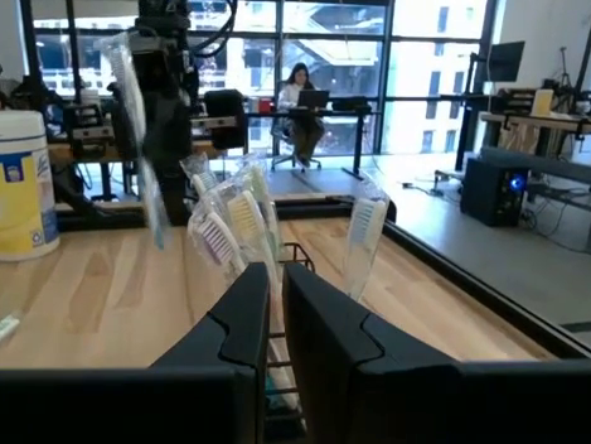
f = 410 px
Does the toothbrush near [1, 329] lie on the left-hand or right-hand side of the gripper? left
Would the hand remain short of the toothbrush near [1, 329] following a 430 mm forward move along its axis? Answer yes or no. no
